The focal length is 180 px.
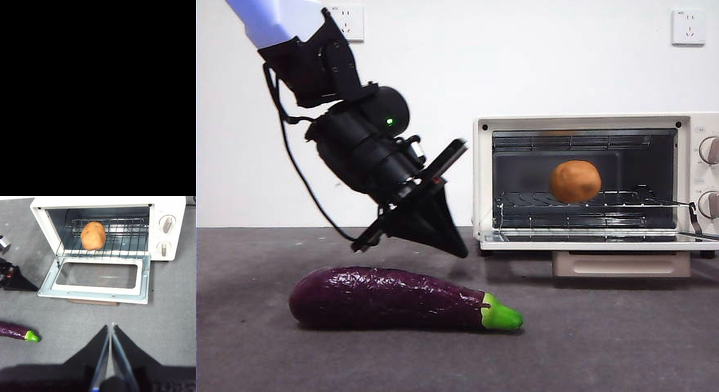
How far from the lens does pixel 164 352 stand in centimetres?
40.6

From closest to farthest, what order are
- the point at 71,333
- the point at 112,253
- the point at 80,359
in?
the point at 80,359, the point at 71,333, the point at 112,253

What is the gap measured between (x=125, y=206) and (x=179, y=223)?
0.422ft

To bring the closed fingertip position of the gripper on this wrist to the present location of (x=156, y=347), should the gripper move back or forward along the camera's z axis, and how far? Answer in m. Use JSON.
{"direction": "forward", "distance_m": 0.282}

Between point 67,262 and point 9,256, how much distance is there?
0.729ft

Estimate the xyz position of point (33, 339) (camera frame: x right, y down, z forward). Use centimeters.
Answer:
(-15.7, 11.1, 46.4)

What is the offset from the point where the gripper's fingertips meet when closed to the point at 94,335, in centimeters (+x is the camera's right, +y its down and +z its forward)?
(-2.0, 7.9, 32.6)

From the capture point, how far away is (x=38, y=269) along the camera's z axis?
618 mm

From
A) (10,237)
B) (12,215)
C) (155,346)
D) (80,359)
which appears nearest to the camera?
(80,359)

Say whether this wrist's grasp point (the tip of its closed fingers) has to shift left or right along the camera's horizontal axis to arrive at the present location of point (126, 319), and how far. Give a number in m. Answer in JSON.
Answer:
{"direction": "right", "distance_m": 0.063}

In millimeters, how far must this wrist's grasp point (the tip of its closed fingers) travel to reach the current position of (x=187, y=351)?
341

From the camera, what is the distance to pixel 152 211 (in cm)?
39.9

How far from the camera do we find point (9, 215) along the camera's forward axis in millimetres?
828

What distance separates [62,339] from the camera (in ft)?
1.542

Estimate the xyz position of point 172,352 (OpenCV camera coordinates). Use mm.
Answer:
(166, 131, 404)

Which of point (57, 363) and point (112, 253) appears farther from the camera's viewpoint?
point (112, 253)

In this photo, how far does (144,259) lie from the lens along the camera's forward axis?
0.528 meters

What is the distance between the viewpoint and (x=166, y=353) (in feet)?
1.328

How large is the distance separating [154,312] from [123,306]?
0.084 meters

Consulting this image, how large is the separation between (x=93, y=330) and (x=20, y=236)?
490 millimetres

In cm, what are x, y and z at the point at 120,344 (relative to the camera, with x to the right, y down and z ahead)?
(1.2, 2.7, 9.8)

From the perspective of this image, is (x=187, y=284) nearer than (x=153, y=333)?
No

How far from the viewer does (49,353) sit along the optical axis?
455 millimetres

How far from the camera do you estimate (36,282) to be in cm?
58.9

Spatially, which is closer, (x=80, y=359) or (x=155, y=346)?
(x=80, y=359)

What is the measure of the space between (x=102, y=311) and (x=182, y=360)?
8.83 inches

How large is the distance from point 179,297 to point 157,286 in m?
0.067
